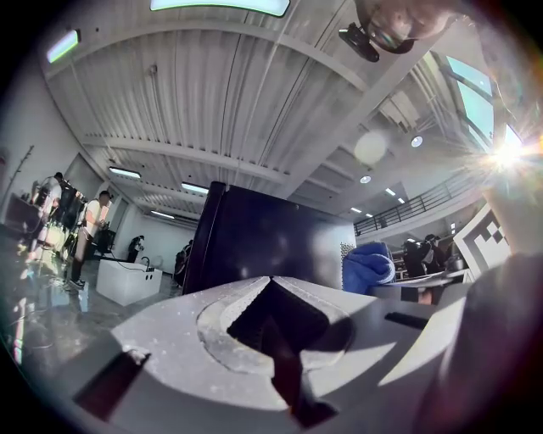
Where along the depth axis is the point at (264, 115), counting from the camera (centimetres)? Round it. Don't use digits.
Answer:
one hundred fifty-three centimetres
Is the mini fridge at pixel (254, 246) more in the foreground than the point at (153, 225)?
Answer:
yes
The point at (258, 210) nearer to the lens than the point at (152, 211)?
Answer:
yes
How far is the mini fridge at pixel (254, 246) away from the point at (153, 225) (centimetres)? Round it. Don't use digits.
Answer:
six hundred five centimetres
